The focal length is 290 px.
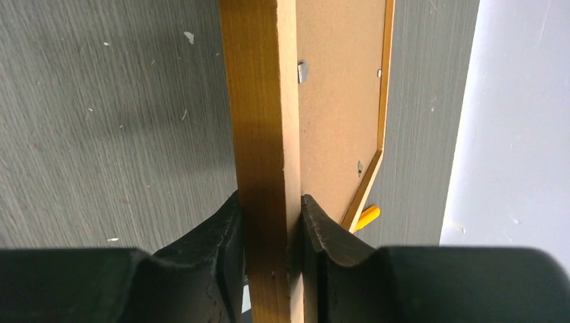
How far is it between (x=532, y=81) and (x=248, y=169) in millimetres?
589

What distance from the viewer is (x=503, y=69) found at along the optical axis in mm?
508

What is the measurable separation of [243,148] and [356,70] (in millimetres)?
186

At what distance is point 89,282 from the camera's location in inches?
1.25

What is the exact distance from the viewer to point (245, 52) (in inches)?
3.68

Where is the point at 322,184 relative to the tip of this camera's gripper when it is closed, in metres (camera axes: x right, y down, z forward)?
(0.030, -0.005, 0.045)

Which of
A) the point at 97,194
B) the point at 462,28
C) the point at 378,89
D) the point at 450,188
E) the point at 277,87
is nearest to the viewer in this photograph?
the point at 277,87

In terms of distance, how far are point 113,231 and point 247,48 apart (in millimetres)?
225

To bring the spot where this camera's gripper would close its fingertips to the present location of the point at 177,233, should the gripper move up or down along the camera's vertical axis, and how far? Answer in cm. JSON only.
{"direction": "down", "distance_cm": 4.8}

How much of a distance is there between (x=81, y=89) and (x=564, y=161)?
2.193 ft

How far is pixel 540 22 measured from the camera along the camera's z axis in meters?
0.457

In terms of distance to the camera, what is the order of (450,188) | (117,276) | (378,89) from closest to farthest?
(117,276) < (378,89) < (450,188)

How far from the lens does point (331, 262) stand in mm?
64

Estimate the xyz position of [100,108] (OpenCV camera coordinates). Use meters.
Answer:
(-0.137, -0.043, 0.218)

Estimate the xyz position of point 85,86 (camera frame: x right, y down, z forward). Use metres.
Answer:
(-0.143, -0.057, 0.209)

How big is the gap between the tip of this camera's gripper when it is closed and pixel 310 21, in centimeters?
9.4

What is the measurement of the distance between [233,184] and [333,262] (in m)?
0.249

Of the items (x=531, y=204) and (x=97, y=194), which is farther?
(x=531, y=204)

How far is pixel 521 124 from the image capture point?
50.8 cm

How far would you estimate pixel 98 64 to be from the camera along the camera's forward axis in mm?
210

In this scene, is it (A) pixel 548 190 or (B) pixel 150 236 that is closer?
(B) pixel 150 236

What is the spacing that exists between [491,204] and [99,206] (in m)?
0.668

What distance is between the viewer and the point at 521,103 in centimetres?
50.1

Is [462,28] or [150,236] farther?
[462,28]

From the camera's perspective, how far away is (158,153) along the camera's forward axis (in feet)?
0.827

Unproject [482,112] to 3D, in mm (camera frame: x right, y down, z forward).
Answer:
(386, -100, 552)

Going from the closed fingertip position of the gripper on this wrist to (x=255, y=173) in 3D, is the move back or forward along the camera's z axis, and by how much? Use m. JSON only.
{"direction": "back", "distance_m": 0.042}
